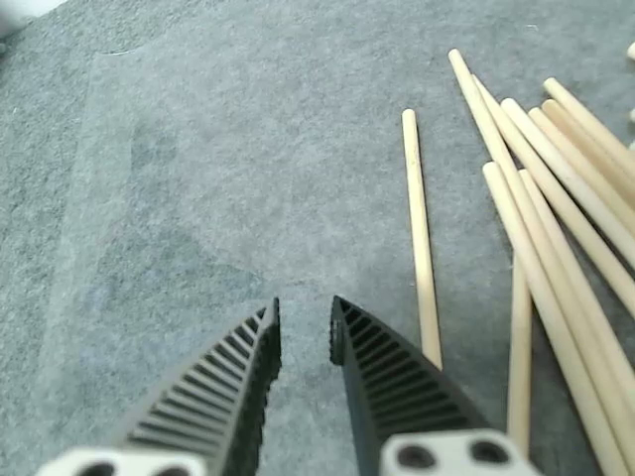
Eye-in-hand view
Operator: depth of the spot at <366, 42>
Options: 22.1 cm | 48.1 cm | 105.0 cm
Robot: 22.1 cm
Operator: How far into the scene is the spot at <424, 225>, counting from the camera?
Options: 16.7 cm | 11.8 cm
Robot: 16.7 cm
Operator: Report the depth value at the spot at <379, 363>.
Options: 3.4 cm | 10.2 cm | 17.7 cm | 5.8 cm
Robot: 10.2 cm
